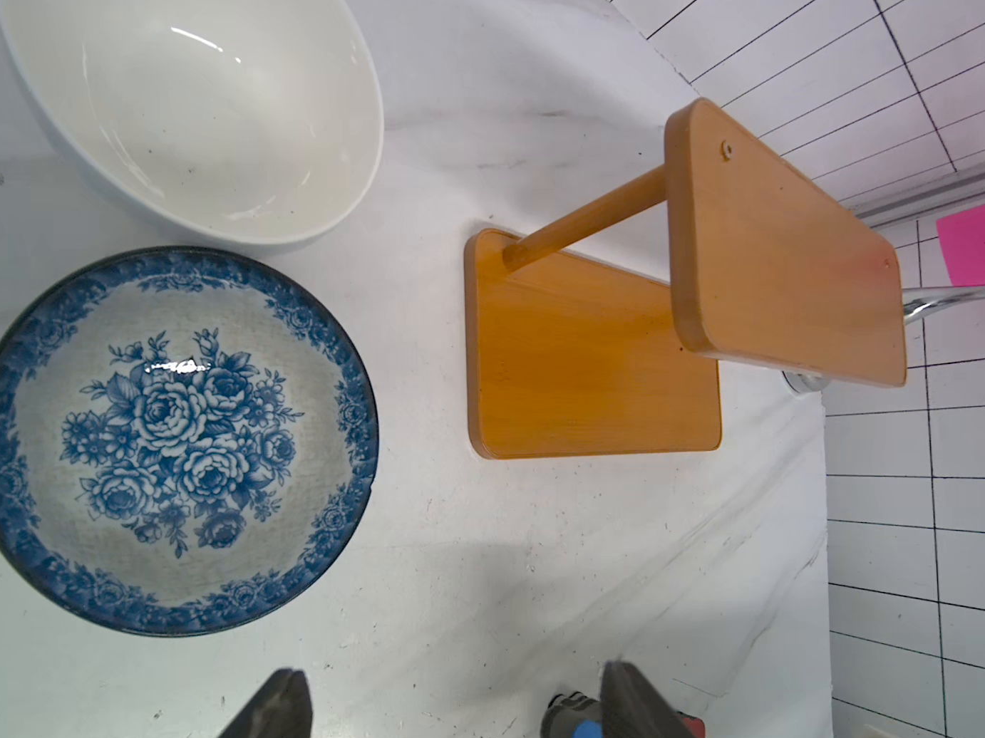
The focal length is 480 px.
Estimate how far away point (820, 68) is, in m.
0.479
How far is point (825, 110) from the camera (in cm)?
52.4
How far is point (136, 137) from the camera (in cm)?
19.8
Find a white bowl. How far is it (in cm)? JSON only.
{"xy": [202, 87], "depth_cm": 21.4}
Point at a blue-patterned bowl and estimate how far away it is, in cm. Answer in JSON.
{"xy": [173, 438], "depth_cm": 19.3}
